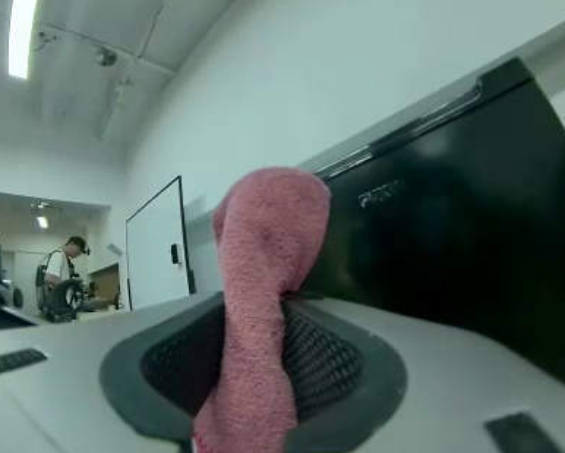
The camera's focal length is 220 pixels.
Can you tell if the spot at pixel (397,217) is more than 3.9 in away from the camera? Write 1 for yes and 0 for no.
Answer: 1
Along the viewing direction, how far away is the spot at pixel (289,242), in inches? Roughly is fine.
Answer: 4 in
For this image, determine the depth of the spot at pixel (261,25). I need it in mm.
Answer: 967 mm
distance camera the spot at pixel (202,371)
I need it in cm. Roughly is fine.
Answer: 8 cm
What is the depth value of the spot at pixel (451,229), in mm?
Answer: 169 mm
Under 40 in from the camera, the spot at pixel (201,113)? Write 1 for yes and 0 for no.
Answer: 0
